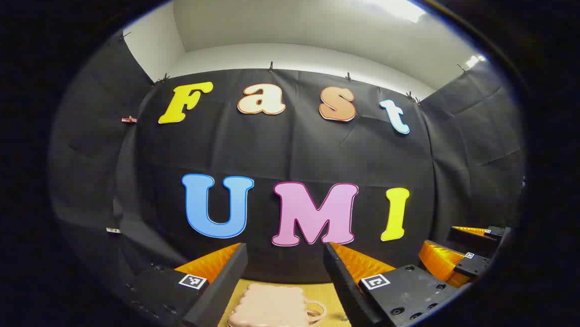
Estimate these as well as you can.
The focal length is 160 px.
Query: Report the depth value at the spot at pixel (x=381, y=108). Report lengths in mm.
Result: It's about 800 millimeters away.
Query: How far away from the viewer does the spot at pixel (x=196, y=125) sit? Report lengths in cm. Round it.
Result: It's about 66 centimeters away.
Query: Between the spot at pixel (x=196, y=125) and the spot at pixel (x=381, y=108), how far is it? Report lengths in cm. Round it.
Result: Somewhere around 102 centimeters.
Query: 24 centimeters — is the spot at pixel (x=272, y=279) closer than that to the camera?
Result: No
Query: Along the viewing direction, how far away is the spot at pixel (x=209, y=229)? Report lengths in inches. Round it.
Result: Estimated at 23 inches.
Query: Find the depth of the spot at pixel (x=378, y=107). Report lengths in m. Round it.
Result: Depth: 0.80 meters.
